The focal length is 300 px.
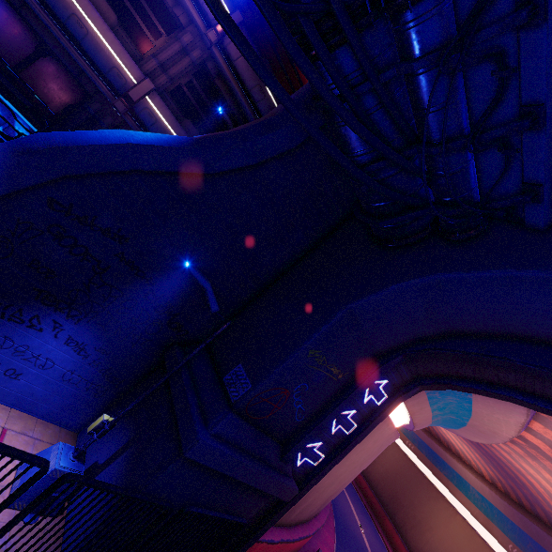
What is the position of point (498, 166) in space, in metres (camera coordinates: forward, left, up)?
(6.04, -4.53, 2.22)

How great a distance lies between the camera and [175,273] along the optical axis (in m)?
8.41

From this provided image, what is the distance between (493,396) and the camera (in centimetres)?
875

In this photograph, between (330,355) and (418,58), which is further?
(330,355)

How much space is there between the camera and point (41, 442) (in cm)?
796

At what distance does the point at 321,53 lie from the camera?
4.95m

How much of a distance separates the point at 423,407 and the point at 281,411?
25.1 ft

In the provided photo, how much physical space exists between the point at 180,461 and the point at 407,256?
7152mm

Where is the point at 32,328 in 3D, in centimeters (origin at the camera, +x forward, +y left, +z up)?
(746, 592, -128)

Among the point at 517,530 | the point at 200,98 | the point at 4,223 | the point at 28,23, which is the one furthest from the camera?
the point at 517,530

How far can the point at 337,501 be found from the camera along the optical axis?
26.9m

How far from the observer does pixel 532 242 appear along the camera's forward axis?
6.06 metres

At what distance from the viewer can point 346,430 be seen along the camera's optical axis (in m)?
9.74

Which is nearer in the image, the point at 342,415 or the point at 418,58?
the point at 418,58

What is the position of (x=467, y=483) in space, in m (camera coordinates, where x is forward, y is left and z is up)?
(29.52, -19.30, -21.00)

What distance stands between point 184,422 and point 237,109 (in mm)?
13950

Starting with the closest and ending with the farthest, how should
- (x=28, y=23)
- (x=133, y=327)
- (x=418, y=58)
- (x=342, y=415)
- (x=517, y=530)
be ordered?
(x=418, y=58), (x=133, y=327), (x=342, y=415), (x=28, y=23), (x=517, y=530)

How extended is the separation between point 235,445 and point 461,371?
696cm

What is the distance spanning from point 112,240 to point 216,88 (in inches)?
411

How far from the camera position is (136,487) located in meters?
6.59

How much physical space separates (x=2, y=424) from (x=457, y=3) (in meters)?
12.7

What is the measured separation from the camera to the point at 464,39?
4.26 m
